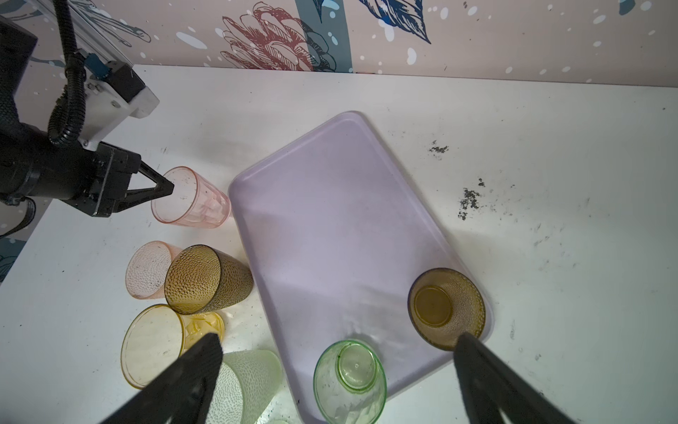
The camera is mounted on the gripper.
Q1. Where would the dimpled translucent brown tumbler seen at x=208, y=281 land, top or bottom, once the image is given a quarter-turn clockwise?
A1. top

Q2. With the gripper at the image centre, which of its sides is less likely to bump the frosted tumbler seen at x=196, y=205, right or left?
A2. right

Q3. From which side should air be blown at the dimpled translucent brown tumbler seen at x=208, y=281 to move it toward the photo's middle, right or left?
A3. left

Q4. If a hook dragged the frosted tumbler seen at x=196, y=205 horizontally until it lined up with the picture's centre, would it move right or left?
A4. right

